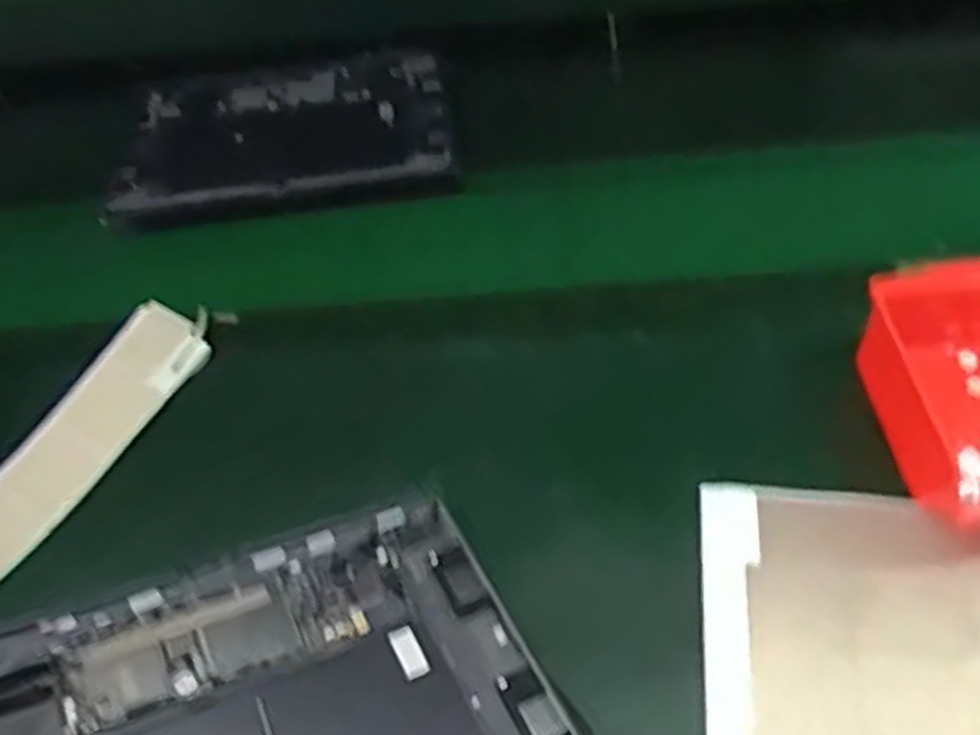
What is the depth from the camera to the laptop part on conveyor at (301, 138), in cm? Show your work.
Edge pixels: (112, 176), (454, 131)
Physical span across the line of sight ≈ 27.1 cm
Span in the image = √((454 − 112)² + (176 − 131)²) = 345 px
Focal length ≈ 900 px
Distance from the camera = focal length × physical span / span in the image = 900 × 27.1 / 345 = 70.7 cm
